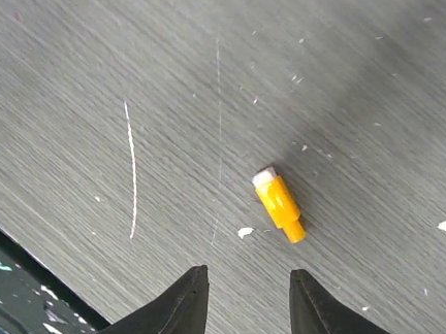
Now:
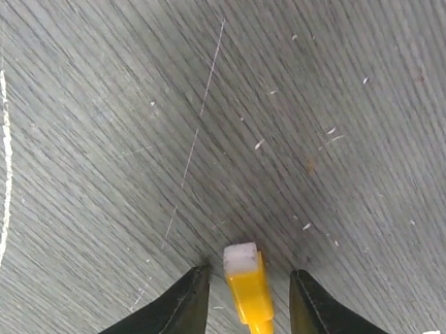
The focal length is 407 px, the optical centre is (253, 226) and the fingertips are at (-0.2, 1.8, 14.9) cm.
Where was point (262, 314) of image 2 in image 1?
[290, 215]
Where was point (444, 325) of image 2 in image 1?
out of view
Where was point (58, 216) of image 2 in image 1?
[160, 181]
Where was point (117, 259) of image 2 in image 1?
[195, 203]
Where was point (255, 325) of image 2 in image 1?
[287, 228]
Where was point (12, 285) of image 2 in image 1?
[142, 238]
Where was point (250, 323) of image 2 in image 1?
[282, 226]
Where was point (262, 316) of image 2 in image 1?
[290, 217]
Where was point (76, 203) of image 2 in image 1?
[168, 169]
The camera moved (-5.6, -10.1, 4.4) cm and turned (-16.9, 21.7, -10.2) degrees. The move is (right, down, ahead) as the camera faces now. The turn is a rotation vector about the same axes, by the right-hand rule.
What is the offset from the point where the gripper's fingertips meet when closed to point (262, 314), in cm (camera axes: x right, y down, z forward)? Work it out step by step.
In image 1: (290, 215)
Lens distortion: small
Corrected for the turn = (290, 215) rotated by (16.9, -21.7, 10.2) degrees = (143, 79)
Disparity in y = 79 - 314 = -235 px
Pixels from centre = 79 - 226 = -147 px
Depth = (focal length × move down - pixels from centre × move ahead) / disparity = (407 × (-10.1) - (-147) × 4.4) / (-235) = (-4110.7 - (-646.8)) / (-235) = -3463.9 / (-235) = 14.7 cm
Right of the camera = (x - centre x) × depth / focal length = (262 - 253) × 14.7 / 407 = 0.3 cm
Down from the camera = (y - centre y) × depth / focal length = (314 - 226) × 14.7 / 407 = 3.2 cm
Offset = (right, down, depth) - fingertips = (0.3, 3.2, 14.7) - (-0.2, 1.8, 14.9) = (0.5, 1.4, -0.2) cm
Between the fingers? yes
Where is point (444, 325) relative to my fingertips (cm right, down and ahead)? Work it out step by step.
In image 1: out of view, so can't triangulate
Depth ≈ 17.2 cm
Right of the camera = (x - centre x) × depth / focal length = (444 - 253) × 17.2 / 407 = 8.1 cm
Down from the camera = (y - centre y) × depth / focal length = (325 - 226) × 17.2 / 407 = 4.2 cm
Offset = (right, down, depth) - fingertips = (8.1, 4.2, 17.2) - (-0.2, 1.8, 14.9) = (8.3, 2.4, 2.3) cm
Between the fingers? no
